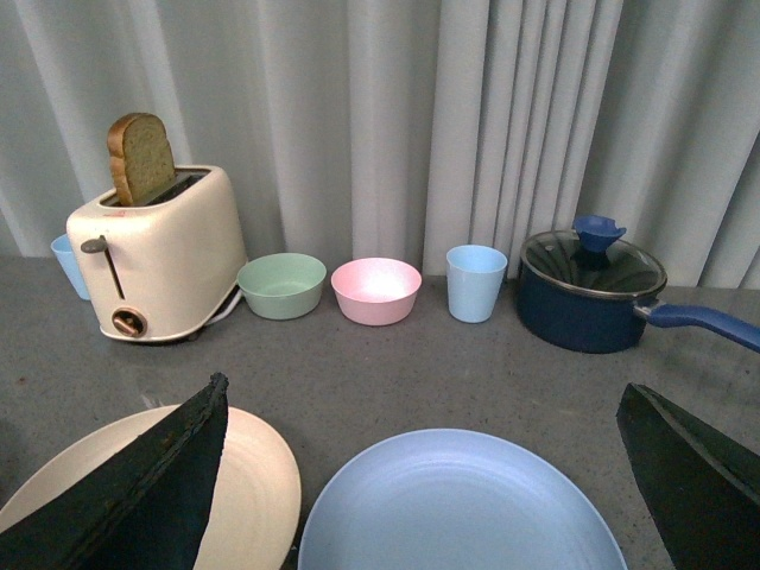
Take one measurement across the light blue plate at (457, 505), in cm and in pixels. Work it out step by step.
Physical size ≈ 21.0 cm
Opposite edges: (317, 499), (588, 499)
Size in pixels = 588 - 317 = 271 px
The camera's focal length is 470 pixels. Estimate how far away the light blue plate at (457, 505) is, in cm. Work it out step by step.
Distance from the camera = focal length × physical size / size in pixels = 470 × 21.0 / 271 = 36.4 cm
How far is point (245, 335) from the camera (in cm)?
59.3
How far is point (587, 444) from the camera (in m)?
0.449
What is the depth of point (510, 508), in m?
0.381
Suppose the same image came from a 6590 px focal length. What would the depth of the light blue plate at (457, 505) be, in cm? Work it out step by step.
Distance from the camera = focal length × physical size / size in pixels = 6590 × 21.0 / 271 = 510.7 cm
